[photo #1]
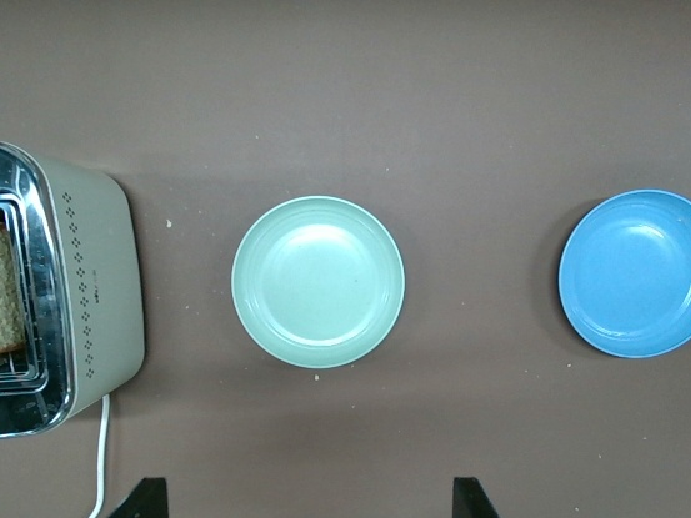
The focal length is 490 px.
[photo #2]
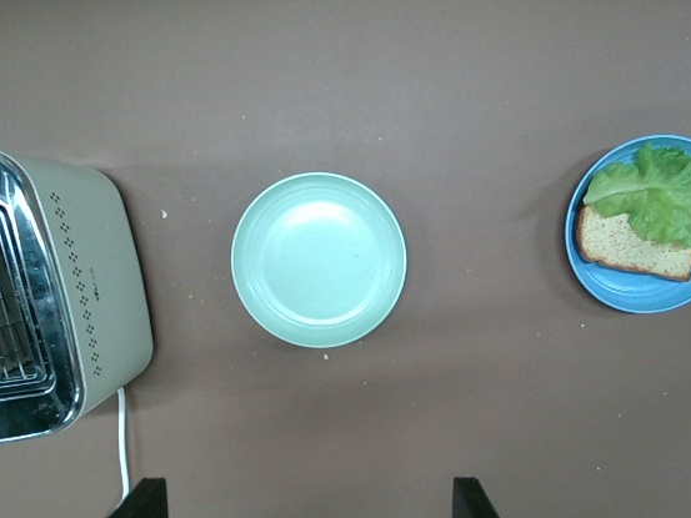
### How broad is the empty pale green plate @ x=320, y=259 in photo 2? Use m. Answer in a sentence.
The empty pale green plate @ x=320, y=259 in photo 2 measures 0.201 meters across.

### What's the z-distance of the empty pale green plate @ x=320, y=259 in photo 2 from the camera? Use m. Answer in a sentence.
The distance from the camera to the empty pale green plate @ x=320, y=259 in photo 2 is 0.562 meters.

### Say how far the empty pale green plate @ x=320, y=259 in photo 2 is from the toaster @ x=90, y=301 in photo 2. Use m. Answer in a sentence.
Between the empty pale green plate @ x=320, y=259 in photo 2 and the toaster @ x=90, y=301 in photo 2, the distance is 0.243 meters.

